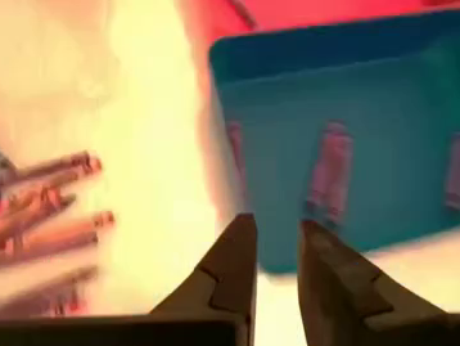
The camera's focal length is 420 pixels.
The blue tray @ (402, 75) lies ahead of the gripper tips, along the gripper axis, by 32.2 cm.
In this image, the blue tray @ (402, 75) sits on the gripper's right.
